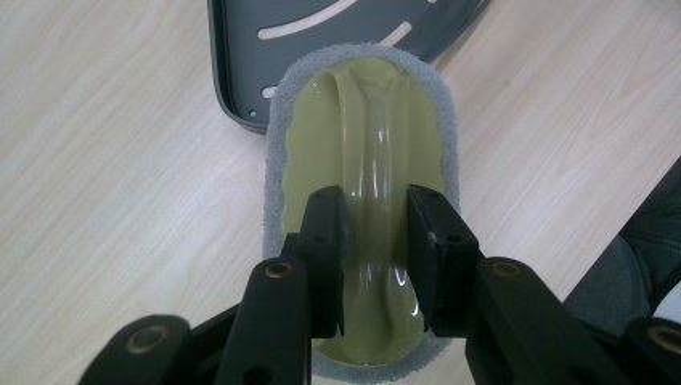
Q1. How far does the point at (x=137, y=133) lie from the point of view of this shot? A rough figure will do.
A1. 236 mm

Q2. How far does the point at (x=654, y=206) lie from the point of view of this shot? A rough figure will do.
A2. 391 mm

Q3. How far does the point at (x=481, y=295) lie from the point of view of this shot? A rough figure will do.
A3. 69 mm

Q4. How far does the point at (x=574, y=158) lie from the point of view of this shot? A rough figure will do.
A4. 270 mm

Q5. How far does the point at (x=293, y=262) lie from the point of view of this shot? A rough figure will do.
A5. 73 mm

Q6. How far does the point at (x=21, y=105) lie from the point of view of this shot? A rough figure will do.
A6. 227 mm

